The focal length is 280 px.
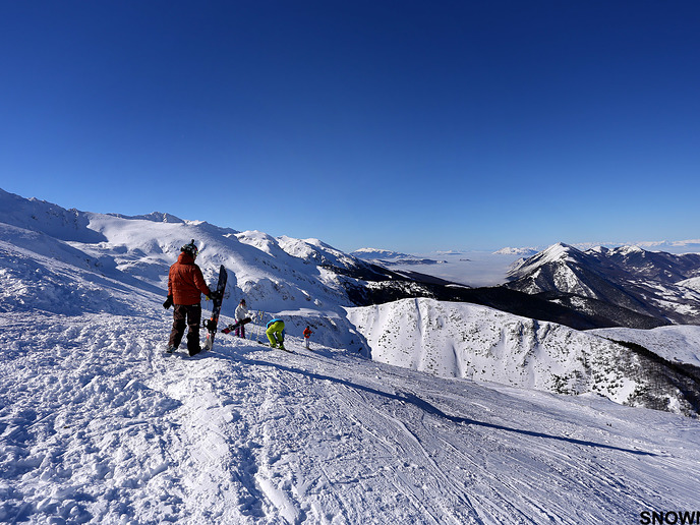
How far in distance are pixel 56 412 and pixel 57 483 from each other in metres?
2.21

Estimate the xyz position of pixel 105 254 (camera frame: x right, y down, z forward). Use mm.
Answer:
(-55047, -1288, 63265)

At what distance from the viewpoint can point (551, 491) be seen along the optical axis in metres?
5.97

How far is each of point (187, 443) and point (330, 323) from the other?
5644 cm

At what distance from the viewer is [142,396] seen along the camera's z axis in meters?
6.53

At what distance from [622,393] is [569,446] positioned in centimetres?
4499

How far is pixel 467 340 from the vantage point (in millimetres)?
56065

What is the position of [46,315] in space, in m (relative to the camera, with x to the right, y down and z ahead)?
(-11.16, 2.03, 10.32)

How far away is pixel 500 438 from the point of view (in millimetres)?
8562

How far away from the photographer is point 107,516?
366cm

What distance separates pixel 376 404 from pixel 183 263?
24.7 ft

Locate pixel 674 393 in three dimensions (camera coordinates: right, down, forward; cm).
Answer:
(4204, 1720, 3626)

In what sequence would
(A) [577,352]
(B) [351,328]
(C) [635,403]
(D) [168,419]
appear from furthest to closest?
(B) [351,328] → (A) [577,352] → (C) [635,403] → (D) [168,419]

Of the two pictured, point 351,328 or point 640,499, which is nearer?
point 640,499

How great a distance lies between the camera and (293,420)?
645cm

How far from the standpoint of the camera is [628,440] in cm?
1227

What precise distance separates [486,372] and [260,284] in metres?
56.0

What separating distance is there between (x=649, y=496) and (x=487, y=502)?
5140mm

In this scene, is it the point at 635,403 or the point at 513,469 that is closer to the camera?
the point at 513,469

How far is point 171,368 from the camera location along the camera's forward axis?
7967mm

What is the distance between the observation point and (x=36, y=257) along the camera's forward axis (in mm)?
21643

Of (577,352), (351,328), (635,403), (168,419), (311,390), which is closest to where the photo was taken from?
(168,419)
